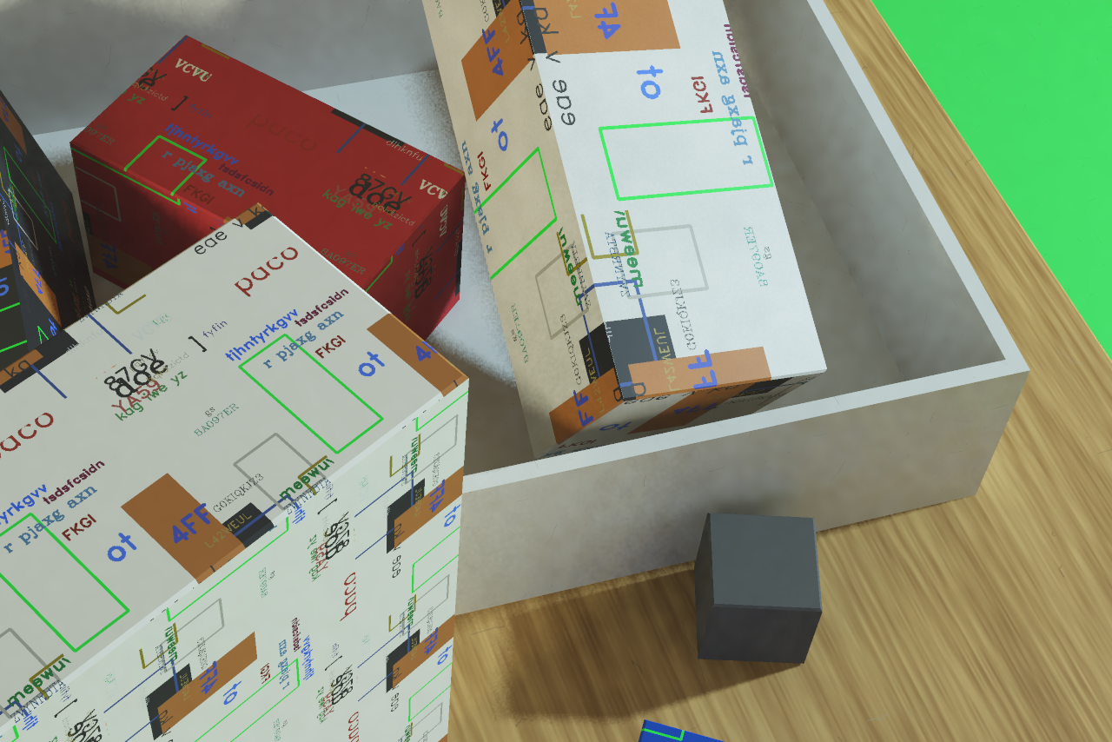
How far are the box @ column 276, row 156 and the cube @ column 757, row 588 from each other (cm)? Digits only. 22.5
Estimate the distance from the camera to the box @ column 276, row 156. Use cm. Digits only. 68.2
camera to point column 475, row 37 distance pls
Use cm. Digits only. 66.3
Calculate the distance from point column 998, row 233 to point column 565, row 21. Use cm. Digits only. 24.0
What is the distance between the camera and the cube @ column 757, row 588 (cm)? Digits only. 63.4
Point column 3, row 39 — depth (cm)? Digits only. 73.5
